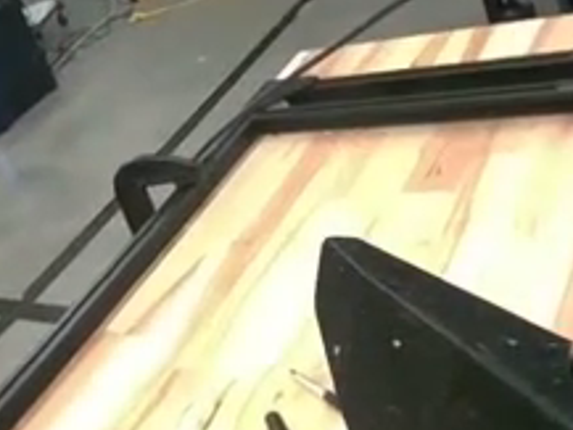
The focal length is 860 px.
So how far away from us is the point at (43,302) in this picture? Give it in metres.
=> 2.435 metres.
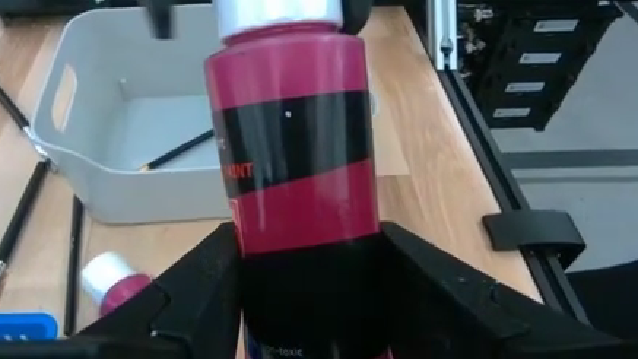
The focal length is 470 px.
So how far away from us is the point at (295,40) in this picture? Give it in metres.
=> 0.084 metres.
